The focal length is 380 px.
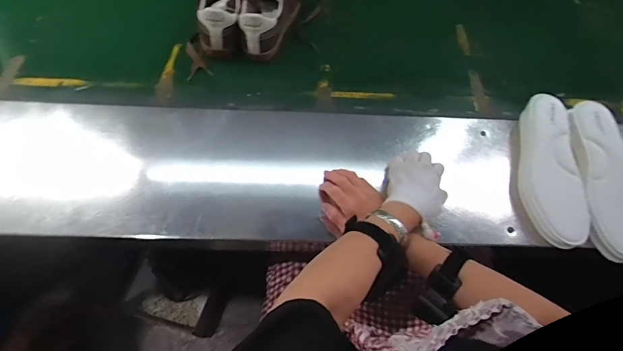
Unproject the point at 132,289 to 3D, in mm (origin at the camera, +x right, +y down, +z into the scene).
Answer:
(-533, 340, 1126)

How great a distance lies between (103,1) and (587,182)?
132.3cm

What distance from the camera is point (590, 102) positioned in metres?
0.618

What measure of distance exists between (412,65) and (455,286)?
21.81 inches

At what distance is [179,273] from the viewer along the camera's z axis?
3.811ft

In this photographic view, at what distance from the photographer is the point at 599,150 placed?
1.936ft

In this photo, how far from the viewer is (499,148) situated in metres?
0.639

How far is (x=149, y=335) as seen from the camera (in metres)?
1.111

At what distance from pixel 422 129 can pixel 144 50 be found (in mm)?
991

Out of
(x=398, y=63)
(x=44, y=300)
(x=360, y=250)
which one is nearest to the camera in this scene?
(x=360, y=250)

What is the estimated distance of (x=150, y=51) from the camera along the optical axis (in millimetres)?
1231

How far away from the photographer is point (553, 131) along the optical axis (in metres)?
0.605

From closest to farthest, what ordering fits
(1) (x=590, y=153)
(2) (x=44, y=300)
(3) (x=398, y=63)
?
(1) (x=590, y=153), (3) (x=398, y=63), (2) (x=44, y=300)

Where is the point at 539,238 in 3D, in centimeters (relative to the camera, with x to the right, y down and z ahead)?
(33.4, 9.3, 55.6)

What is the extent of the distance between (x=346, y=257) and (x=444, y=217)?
0.754 ft

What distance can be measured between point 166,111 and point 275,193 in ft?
0.797

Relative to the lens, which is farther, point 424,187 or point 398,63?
point 398,63

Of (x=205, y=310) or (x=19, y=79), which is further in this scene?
(x=205, y=310)

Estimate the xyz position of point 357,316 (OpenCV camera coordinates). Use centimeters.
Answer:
(7.4, 23.0, 61.7)

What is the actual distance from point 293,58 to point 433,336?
598mm

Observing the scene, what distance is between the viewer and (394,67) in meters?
0.905

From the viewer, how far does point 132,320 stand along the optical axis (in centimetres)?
111.3

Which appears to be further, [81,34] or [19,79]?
[81,34]
